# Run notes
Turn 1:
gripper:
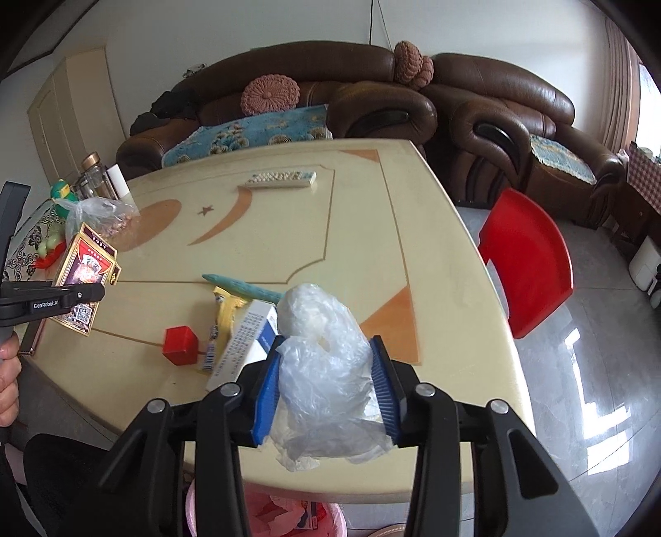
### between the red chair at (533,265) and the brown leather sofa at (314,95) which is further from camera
brown leather sofa

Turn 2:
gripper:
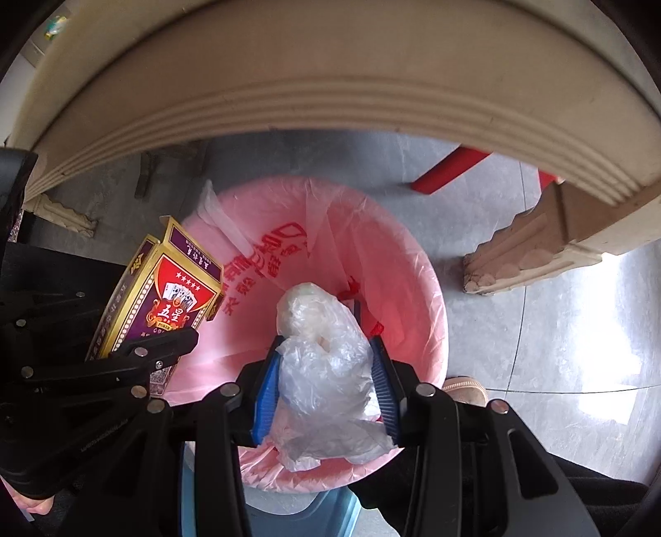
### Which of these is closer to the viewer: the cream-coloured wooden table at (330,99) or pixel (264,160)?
cream-coloured wooden table at (330,99)

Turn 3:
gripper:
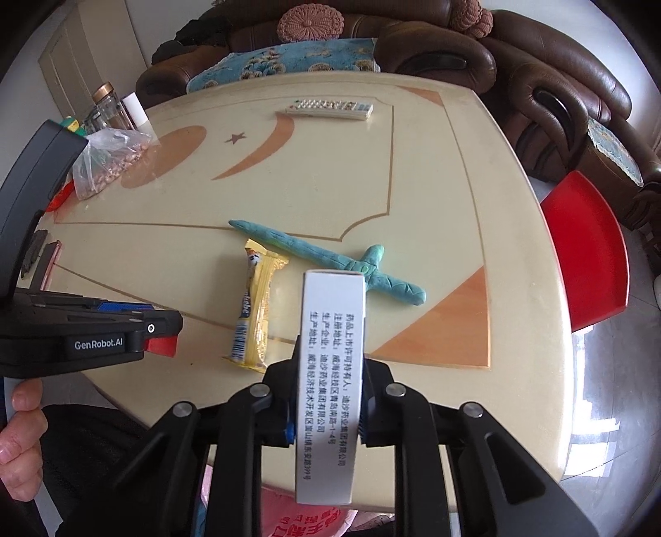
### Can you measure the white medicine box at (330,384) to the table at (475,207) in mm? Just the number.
265

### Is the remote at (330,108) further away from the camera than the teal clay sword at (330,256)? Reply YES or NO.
YES

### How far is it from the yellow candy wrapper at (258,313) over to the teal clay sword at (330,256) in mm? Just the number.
76

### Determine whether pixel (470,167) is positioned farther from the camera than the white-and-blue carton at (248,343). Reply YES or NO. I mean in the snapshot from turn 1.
YES

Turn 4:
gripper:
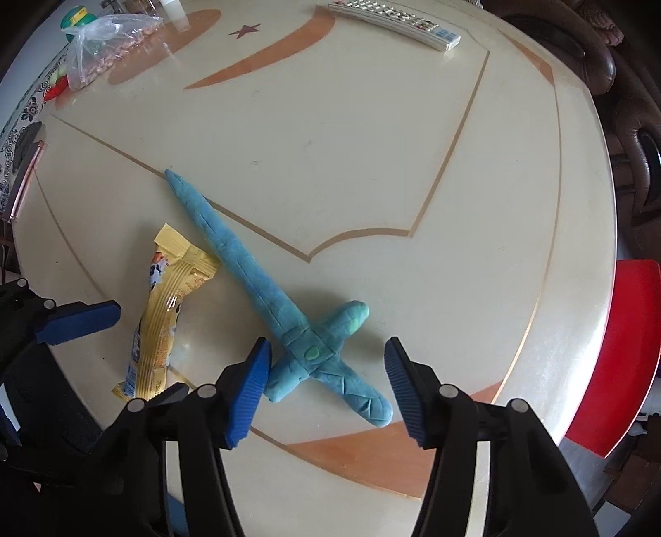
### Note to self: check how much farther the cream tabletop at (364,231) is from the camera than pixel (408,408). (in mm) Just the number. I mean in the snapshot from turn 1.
285

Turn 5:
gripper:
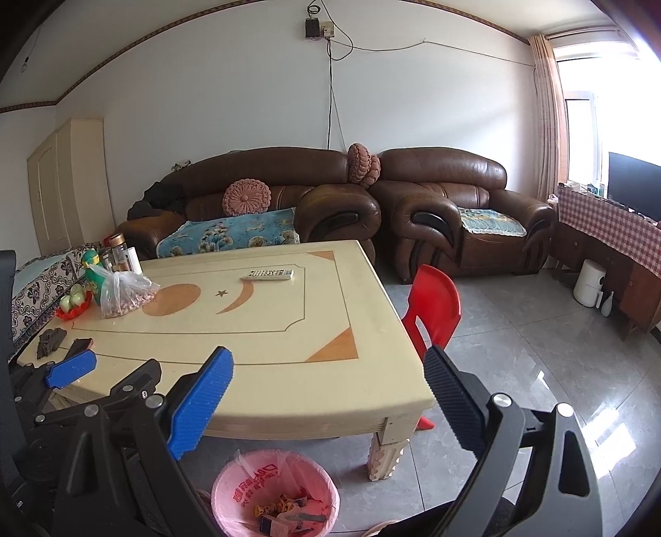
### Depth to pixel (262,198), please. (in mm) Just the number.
1753

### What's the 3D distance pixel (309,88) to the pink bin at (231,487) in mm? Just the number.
2545

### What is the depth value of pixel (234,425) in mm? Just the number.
351

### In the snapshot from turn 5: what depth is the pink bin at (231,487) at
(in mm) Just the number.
399

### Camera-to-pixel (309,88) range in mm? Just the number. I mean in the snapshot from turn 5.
1764

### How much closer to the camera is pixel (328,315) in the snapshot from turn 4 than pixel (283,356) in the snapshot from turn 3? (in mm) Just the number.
67

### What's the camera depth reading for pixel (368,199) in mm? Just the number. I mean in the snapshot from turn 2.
180

